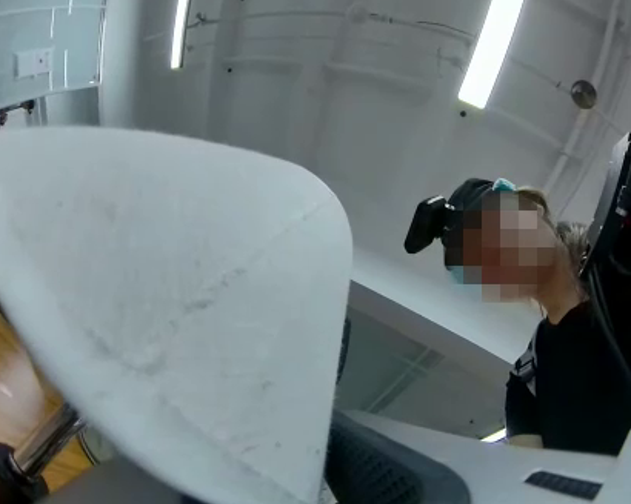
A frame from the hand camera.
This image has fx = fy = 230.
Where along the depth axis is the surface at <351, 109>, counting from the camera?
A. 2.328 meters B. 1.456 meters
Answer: A.
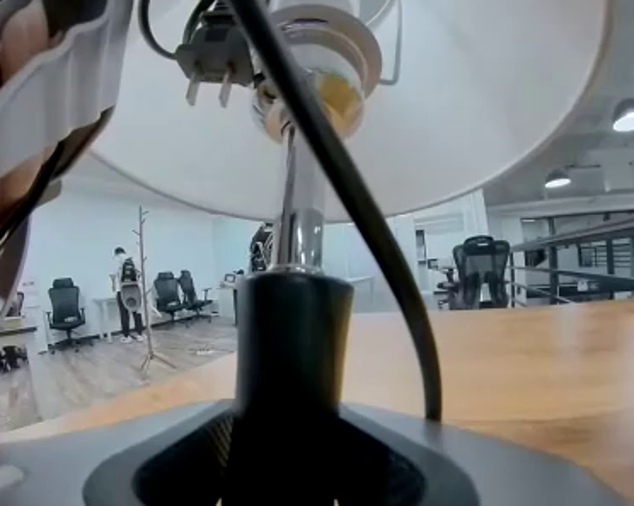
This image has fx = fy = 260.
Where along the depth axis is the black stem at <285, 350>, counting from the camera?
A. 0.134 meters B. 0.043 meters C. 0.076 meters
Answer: C.
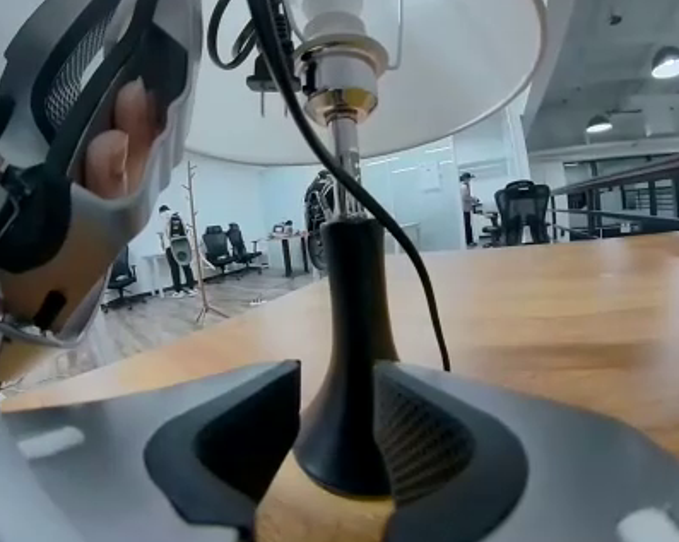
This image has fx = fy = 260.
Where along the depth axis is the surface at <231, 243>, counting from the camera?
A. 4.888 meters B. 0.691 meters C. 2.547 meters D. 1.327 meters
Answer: A.
